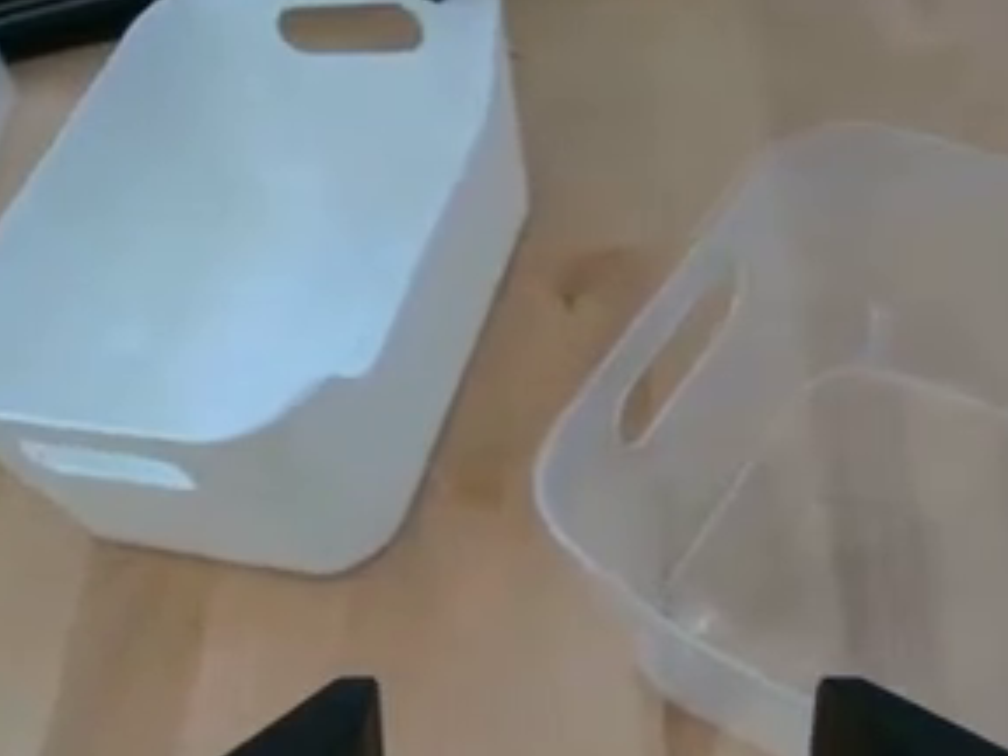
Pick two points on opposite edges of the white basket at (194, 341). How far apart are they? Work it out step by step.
Physical size ≈ 15.9 cm
Opposite edges: (81, 106), (460, 370)
Apparent size = √((460 - 81)² + (370 - 106)²) = 462 px
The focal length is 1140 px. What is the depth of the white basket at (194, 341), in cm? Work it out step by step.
Distance = focal length × physical size / apparent size = 1140 × 15.9 / 462 = 39.2 cm
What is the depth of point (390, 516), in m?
0.345
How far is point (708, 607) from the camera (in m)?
0.313
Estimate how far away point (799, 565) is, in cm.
31.3
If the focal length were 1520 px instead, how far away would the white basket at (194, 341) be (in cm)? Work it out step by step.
Distance = focal length × physical size / apparent size = 1520 × 15.9 / 462 = 52.3 cm
